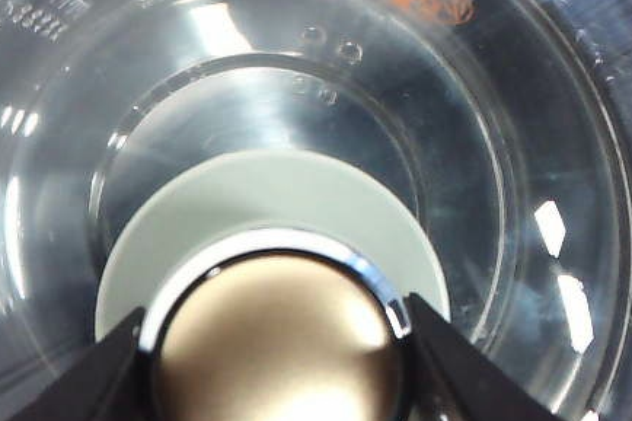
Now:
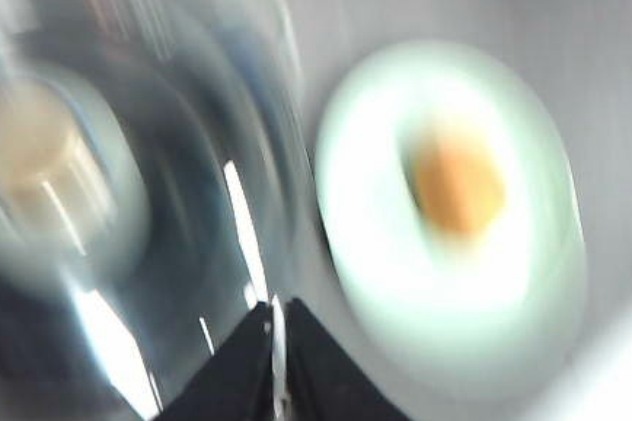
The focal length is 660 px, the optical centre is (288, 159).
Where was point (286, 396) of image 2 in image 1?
on the gripper
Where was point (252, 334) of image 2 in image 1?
on the gripper
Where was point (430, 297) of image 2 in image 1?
out of view
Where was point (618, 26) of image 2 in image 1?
out of view
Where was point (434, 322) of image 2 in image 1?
out of view
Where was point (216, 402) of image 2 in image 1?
on the gripper
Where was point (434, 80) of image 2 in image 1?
out of view
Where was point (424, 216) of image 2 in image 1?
out of view
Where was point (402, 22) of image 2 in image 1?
out of view
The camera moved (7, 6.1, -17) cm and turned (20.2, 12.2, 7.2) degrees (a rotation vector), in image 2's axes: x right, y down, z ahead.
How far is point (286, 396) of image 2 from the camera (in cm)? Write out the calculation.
Same point in image 1: it moves with the camera, so can't triangulate
Depth by eye ~ 11.0 cm
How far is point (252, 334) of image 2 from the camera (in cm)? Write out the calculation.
Same point in image 1: it moves with the camera, so can't triangulate
Depth by eye ~ 10.9 cm
